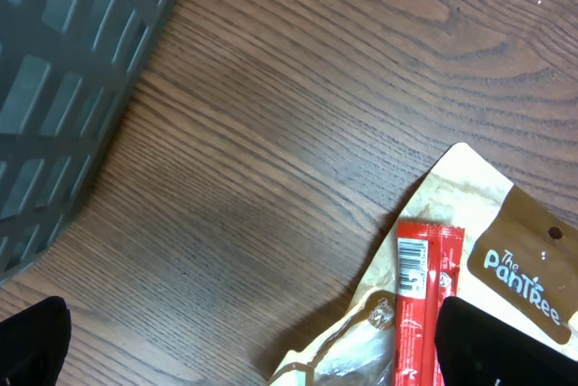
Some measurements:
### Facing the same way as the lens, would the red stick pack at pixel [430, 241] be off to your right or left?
Right

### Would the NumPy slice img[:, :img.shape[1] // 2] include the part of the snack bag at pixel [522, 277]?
No

